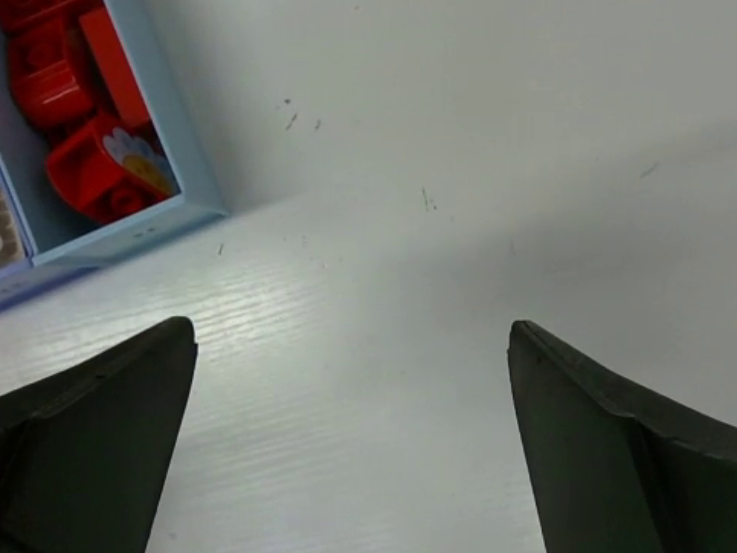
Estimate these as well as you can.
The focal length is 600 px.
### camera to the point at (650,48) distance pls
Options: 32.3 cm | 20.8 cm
32.3 cm

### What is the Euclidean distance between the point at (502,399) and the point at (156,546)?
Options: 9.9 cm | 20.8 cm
20.8 cm

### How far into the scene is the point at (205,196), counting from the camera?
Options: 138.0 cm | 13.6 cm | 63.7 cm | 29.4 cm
29.4 cm

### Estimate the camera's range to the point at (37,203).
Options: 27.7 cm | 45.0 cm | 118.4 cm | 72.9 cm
27.7 cm

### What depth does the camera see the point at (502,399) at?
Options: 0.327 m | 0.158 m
0.327 m

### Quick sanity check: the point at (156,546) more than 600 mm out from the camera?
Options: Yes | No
No

